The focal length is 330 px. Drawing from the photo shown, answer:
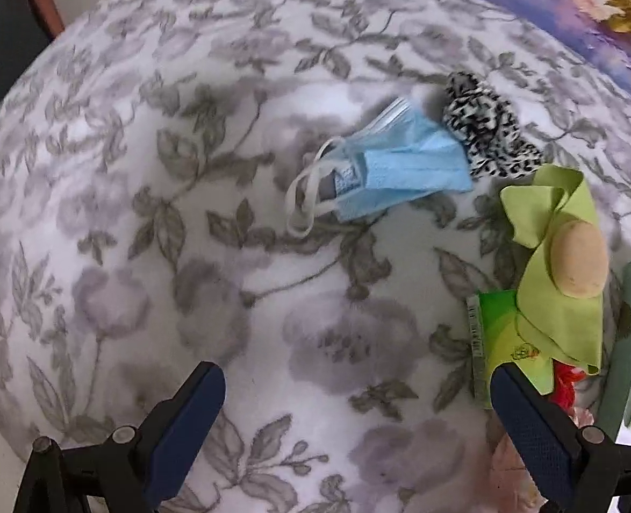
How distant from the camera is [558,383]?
145mm

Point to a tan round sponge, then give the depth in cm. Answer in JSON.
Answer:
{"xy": [579, 257], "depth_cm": 15.1}

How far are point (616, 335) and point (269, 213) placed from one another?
0.884 ft

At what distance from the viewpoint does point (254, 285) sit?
187 millimetres

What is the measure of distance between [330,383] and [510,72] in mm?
317

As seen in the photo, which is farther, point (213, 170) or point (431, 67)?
point (431, 67)

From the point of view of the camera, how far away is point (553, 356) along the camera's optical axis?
5.62 inches

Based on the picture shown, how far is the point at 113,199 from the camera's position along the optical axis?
0.206m

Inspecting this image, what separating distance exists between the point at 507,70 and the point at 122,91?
0.363m

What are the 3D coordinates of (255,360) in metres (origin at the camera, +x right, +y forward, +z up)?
(-0.034, 0.174, -0.057)

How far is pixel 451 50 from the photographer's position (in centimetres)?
25.0

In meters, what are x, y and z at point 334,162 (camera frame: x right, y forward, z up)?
(0.010, 0.181, 0.053)

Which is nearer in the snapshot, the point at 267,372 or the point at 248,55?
the point at 267,372

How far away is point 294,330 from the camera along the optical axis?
179mm

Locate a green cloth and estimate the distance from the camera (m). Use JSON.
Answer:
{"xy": [561, 311], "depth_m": 0.154}

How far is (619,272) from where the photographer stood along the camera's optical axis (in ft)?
0.599

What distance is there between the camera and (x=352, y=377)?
17.1 cm

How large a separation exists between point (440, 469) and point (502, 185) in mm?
193

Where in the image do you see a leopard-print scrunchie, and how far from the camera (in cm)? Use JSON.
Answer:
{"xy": [486, 123], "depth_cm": 16.5}

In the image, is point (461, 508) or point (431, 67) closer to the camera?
point (461, 508)

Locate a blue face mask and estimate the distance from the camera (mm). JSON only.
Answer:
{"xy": [400, 167], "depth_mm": 171}
